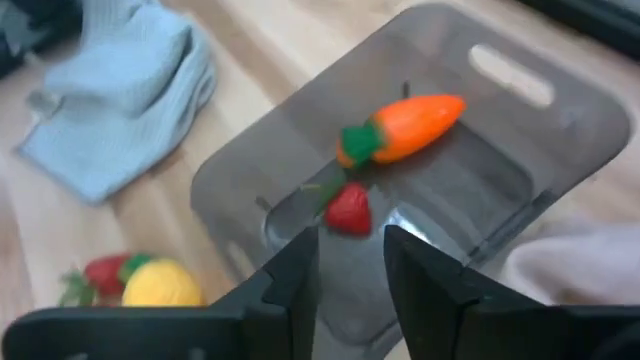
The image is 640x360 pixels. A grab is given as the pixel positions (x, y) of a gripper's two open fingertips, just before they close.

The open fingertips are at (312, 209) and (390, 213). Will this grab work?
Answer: Yes

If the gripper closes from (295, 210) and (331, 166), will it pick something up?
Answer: No

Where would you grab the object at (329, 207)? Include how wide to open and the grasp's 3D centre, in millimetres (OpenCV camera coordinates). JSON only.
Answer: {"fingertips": [[315, 227], [382, 199]], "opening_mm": 53, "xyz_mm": [20, 23, 236]}

